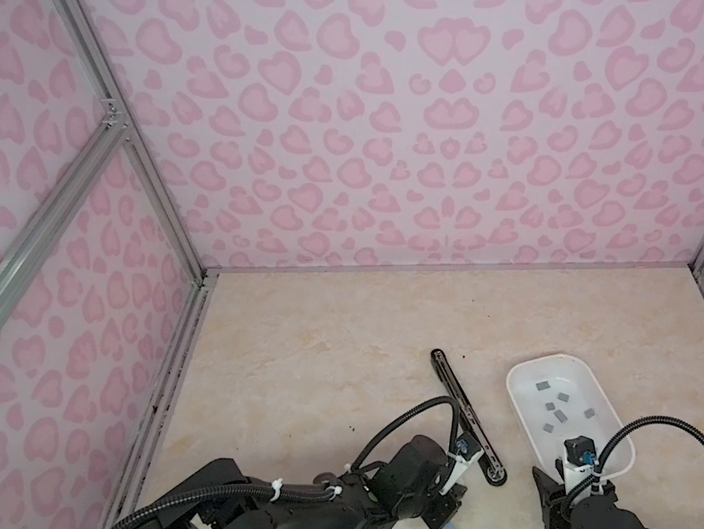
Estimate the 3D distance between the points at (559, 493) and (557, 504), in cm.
2.5
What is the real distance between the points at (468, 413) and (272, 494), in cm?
50.0
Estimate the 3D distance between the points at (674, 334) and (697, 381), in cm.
12.3
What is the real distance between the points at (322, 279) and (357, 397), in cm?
33.5
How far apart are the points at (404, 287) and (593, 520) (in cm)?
71.0
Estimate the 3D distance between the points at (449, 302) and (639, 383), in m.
0.424
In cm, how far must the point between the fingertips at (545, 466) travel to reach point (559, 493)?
8.6
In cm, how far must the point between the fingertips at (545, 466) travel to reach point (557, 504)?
10.9
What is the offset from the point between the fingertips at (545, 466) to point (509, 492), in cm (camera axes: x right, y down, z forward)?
-4.0, 6.9, 8.7
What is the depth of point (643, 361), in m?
1.072
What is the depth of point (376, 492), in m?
0.687
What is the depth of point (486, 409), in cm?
99.6
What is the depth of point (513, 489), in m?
0.901
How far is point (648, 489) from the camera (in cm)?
89.9
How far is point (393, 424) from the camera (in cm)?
66.4
